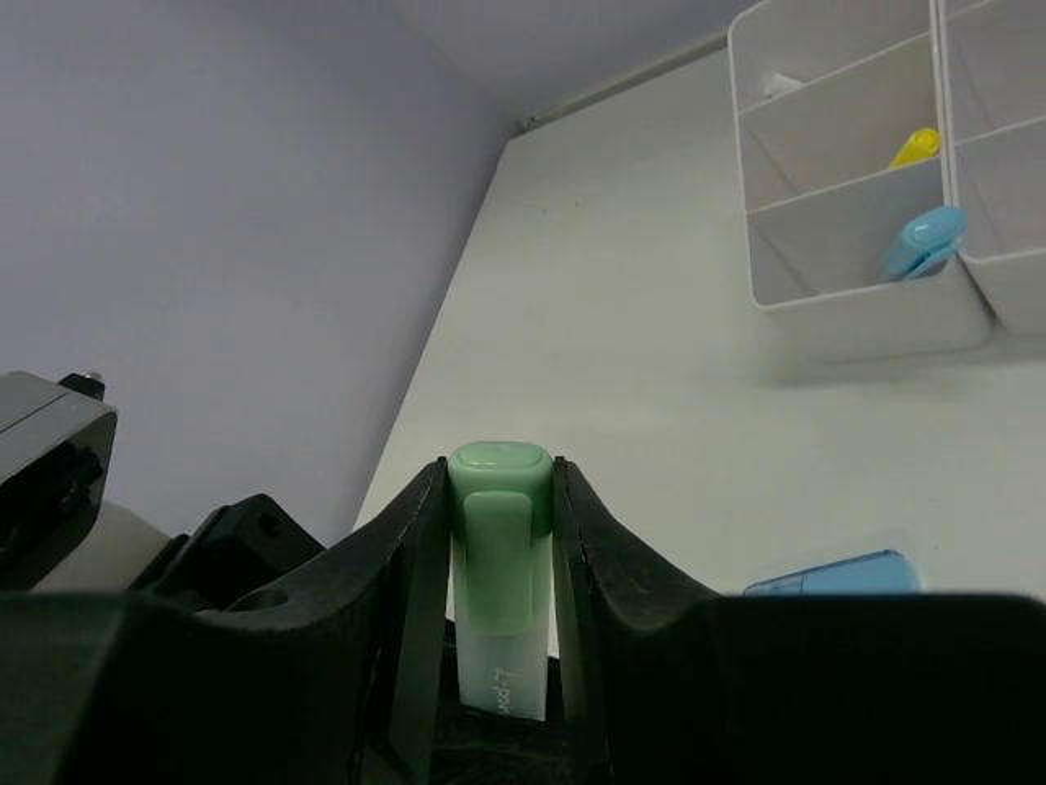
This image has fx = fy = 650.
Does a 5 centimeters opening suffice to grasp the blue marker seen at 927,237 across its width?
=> yes
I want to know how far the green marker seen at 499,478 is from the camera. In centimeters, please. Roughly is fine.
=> ~14 centimeters
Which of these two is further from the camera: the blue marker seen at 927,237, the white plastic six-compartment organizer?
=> the white plastic six-compartment organizer
